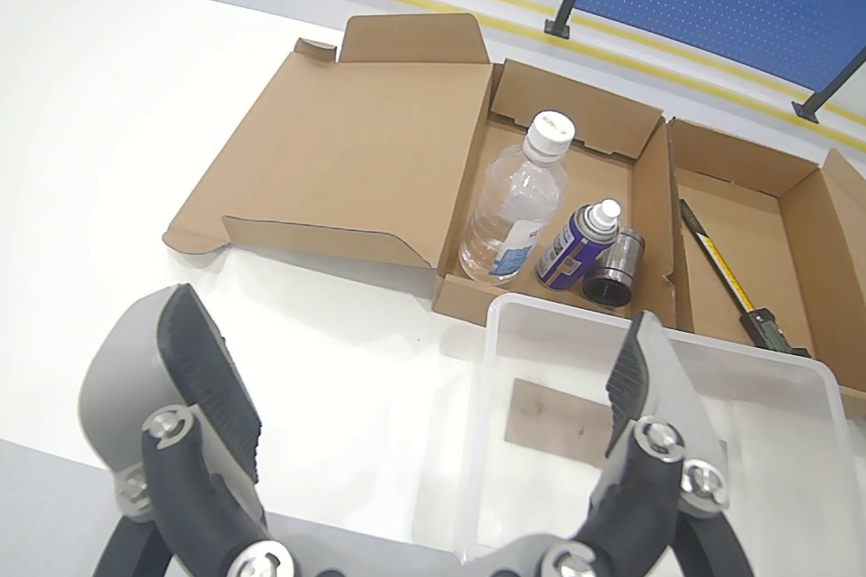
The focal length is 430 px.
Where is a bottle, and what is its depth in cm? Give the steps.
Pixel: (522, 185)
Endpoints: (483, 184), (556, 211)
Size in pixels = sqrt((556 - 483)**2 + (211 - 184)**2) = 78 px
Physical size ~ 6.2 cm
Distance = focal length * physical size / size in pixels = 430 * 6.2 / 78 = 34.2 cm
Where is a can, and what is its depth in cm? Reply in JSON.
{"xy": [609, 283], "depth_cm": 41.1}
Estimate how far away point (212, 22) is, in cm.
57.4
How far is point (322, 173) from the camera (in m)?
0.444
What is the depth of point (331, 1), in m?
2.097
